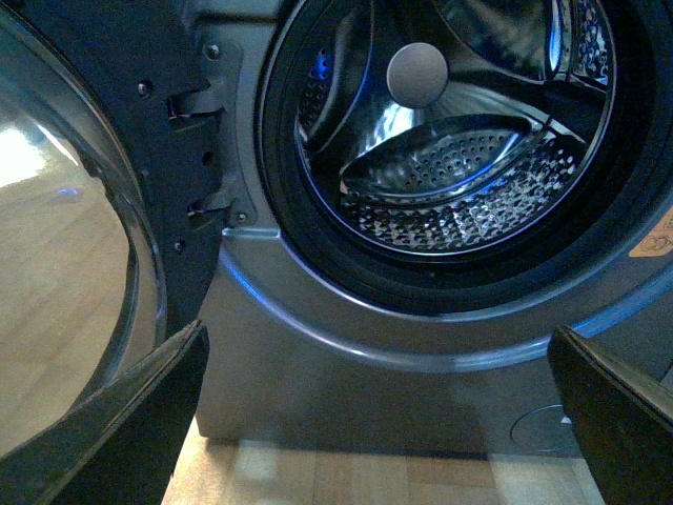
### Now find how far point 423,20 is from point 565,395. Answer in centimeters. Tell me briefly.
distance from point 565,395 to point 423,20 is roughly 71.1 cm

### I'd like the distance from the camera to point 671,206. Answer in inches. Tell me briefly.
Looking through the camera, point 671,206 is about 14.6 in away.

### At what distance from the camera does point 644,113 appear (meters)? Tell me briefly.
Point 644,113 has a depth from the camera of 0.347 m.

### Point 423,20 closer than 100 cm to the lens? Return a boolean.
true

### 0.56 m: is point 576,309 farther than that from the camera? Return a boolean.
false

